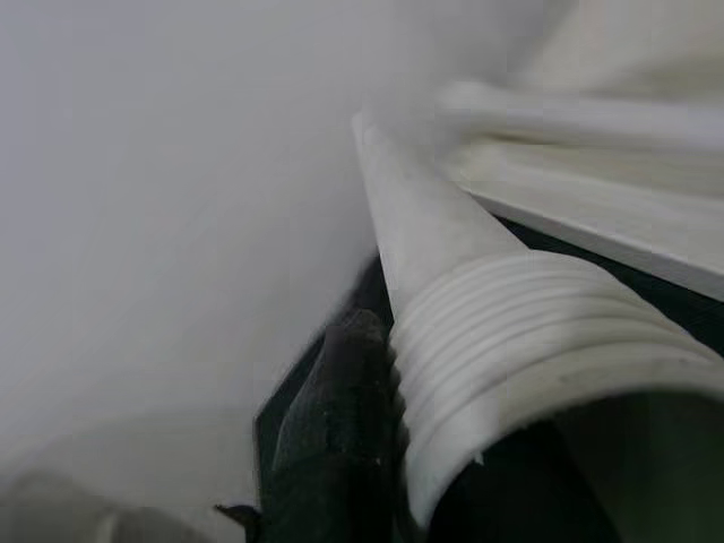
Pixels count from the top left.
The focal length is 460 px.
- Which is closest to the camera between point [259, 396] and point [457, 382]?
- Point [457, 382].
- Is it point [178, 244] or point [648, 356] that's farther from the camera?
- Point [178, 244].
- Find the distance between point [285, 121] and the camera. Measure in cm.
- Approx. 47.6 cm.
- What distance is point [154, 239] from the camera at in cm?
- Approx. 47.7 cm.
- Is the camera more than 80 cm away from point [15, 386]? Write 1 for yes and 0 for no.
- 0
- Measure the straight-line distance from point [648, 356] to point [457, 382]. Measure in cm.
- Approx. 3.0 cm.
